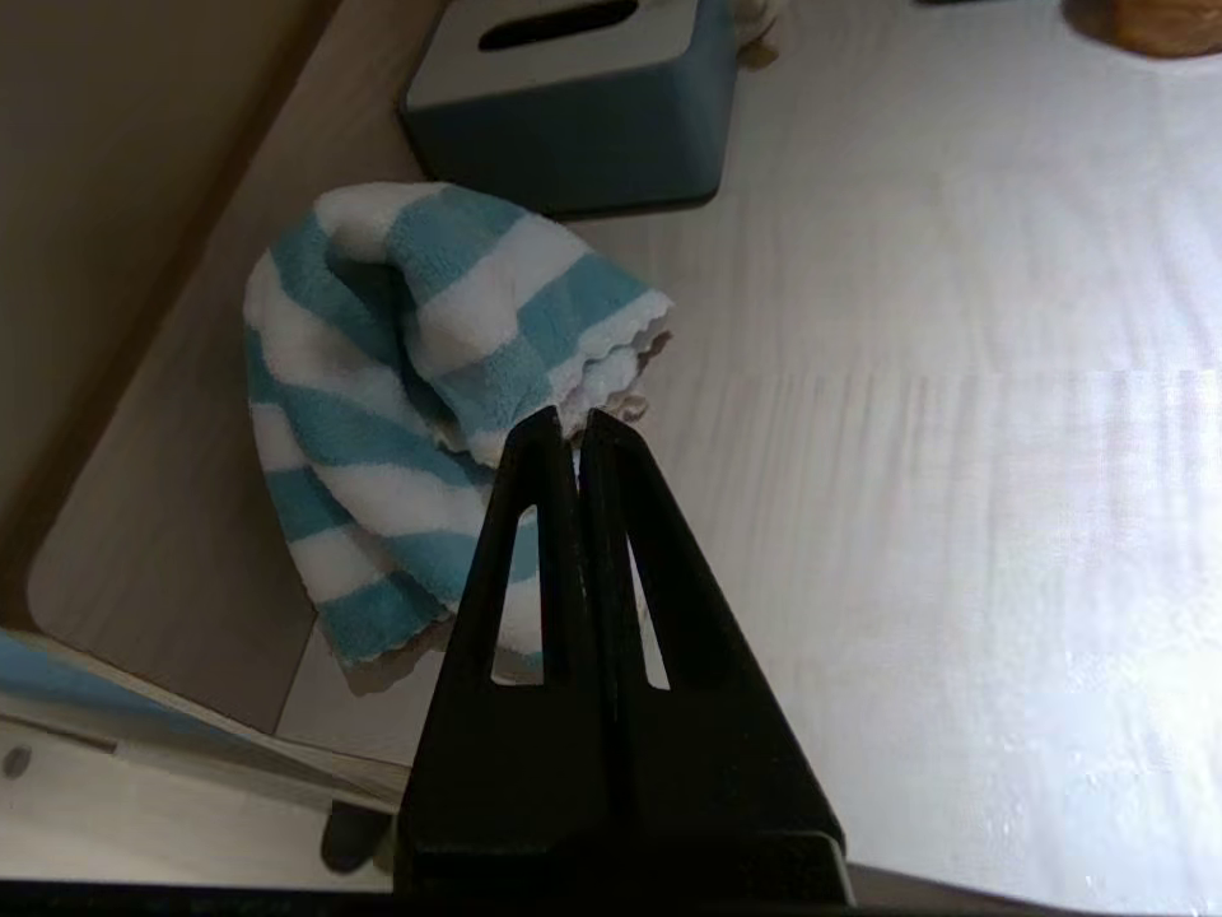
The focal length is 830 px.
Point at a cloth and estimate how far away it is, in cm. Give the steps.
Position in the image: (419, 371)
Endpoints: (279, 519), (556, 223)
Apparent span = √((556 - 279)² + (519 - 223)²) = 405 px
Actual span ≈ 17.6 cm
Depth = focal length × actual span / apparent span = 830 × 17.6 / 405 = 36.1 cm
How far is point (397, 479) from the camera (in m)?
0.31
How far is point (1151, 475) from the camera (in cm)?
30.1
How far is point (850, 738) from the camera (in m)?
0.29
